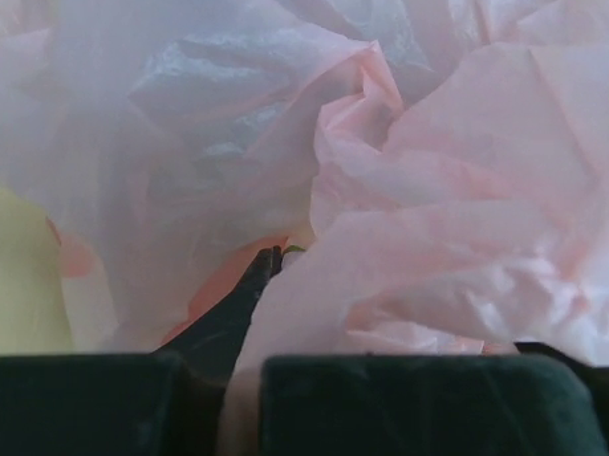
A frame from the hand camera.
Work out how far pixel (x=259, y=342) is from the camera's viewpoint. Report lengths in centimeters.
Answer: About 8.3 cm.
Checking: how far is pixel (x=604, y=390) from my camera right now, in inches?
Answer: About 8.9 in.
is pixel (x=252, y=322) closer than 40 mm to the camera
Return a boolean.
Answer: false
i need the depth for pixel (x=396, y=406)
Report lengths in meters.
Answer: It's about 0.031 m away.
